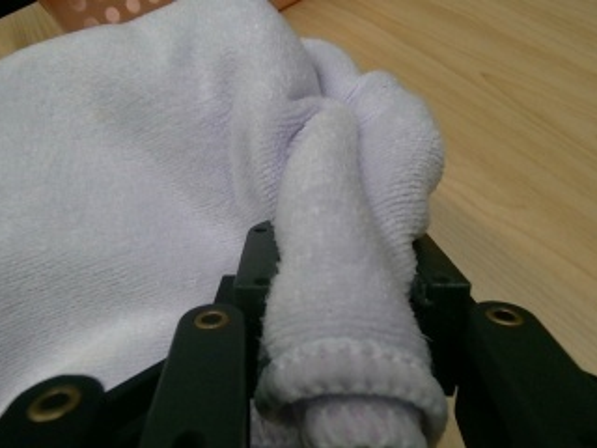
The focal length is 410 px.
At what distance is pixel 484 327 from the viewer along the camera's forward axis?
6.9cm

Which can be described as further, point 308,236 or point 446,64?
point 446,64

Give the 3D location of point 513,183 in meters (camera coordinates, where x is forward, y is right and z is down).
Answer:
(0.199, 0.106, -0.020)

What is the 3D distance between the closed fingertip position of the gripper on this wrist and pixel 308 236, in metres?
0.04

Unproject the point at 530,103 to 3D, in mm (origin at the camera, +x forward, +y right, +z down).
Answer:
(227, 131, -68)

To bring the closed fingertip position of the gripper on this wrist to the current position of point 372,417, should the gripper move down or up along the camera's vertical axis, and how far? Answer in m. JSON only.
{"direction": "down", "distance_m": 0.021}

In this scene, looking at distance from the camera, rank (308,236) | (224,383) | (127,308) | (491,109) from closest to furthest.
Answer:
(224,383) < (308,236) < (127,308) < (491,109)

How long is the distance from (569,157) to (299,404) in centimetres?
20.4

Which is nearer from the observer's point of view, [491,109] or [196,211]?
[196,211]

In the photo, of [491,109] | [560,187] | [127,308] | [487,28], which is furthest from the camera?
[487,28]

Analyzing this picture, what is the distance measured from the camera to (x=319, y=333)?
2.52 inches

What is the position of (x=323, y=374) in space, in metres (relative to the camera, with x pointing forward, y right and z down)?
(0.060, 0.004, 0.022)

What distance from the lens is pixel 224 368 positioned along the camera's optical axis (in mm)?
58

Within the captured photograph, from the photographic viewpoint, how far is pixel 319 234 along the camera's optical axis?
0.08 m

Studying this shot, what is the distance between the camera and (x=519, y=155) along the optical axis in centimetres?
20.8

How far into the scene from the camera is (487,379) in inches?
2.44

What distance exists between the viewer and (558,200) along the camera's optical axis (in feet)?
0.62

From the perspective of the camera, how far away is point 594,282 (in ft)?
0.55

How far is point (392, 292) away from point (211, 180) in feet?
0.25

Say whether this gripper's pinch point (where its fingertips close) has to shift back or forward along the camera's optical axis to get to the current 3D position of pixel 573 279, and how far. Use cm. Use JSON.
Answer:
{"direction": "forward", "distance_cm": 5.6}

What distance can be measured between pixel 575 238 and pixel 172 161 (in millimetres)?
171

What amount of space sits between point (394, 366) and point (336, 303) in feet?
0.04

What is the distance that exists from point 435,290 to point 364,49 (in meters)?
0.25

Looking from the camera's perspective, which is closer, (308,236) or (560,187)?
(308,236)

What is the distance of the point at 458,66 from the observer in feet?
0.84

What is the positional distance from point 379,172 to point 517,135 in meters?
0.16

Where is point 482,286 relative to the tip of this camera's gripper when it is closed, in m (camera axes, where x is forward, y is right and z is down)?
(0.061, 0.070, 0.020)
